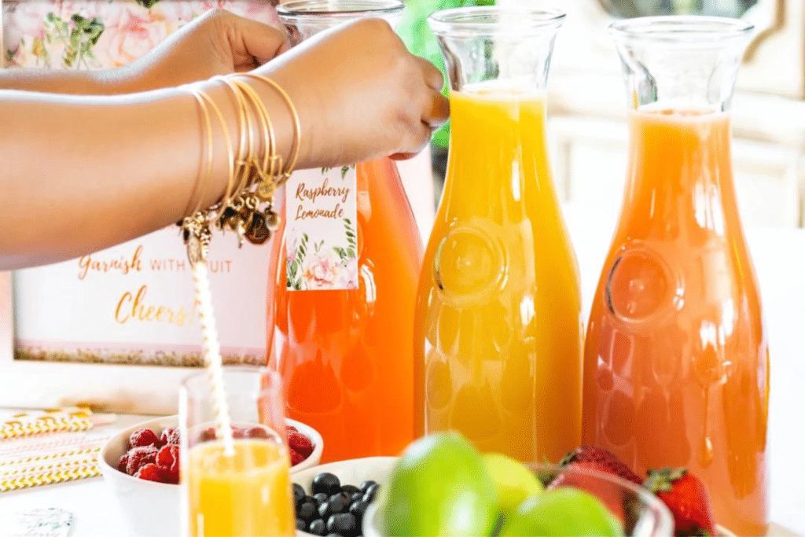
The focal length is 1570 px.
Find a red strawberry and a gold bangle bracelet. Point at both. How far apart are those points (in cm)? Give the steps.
Red strawberry: pixel (600, 462), depth: about 82.4 cm
Gold bangle bracelet: pixel (208, 164), depth: about 87.2 cm
Difference in the image plane: about 26.5 cm
Depth difference = 87.2 - 82.4 = 4.8 cm
Straight-line distance = sqrt(difference in the image plane^2 + depth difference^2) = sqrt(26.5^2 + 4.8^2) = 26.9 cm
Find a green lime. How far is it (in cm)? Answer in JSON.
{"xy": [511, 480], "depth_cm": 75.7}
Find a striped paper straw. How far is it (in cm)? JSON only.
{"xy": [212, 355], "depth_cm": 80.5}
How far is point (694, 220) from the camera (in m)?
0.901
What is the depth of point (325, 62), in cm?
92.4
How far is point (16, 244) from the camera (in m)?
0.853
